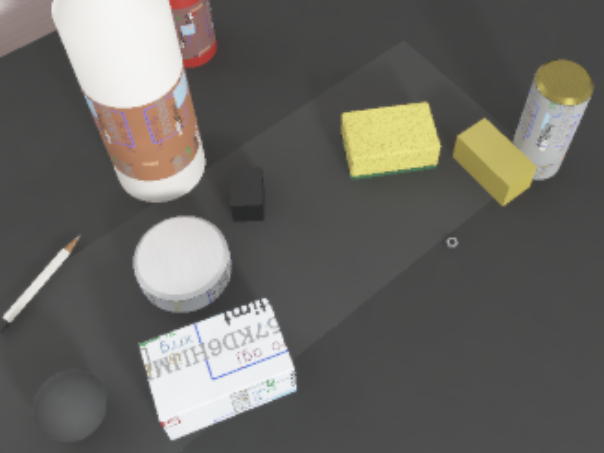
**Hey, which is nearer the camera, the bottle at (127,61) or the can at (183,264)? Answer in a sentence.**
It looks like the bottle is nearer.

**Need the farther of pixel (126,37) and pixel (481,177) from the camera. Answer in a sentence.**
Pixel (481,177) is further.

**Which lies at a shorter distance from the camera: pixel (221,0) or pixel (372,157)? Answer in a sentence.**
Pixel (372,157) is closer.

**Please report the distance between the lens and pixel (164,245). Tell me briefly.**
Roughly 29.2 inches from the viewpoint.

**How far into the scene is the sponge at (389,140), counting from the camera? Tell me briefly.**
Around 30.9 inches.

